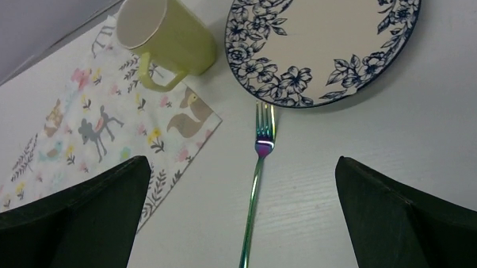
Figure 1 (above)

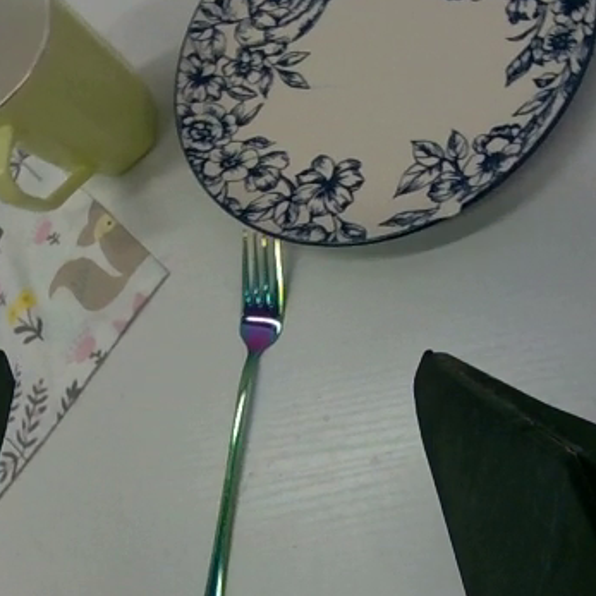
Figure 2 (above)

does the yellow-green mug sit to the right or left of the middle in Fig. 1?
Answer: left
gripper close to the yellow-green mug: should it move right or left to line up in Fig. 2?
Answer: left
